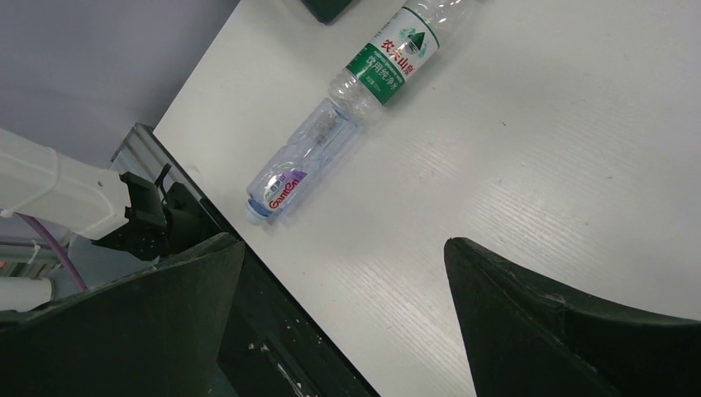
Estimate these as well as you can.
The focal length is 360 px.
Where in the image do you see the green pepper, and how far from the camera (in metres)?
I can't answer that: there isn't a green pepper in the photo.
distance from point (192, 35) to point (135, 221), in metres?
0.406m
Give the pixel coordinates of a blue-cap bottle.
(290, 177)
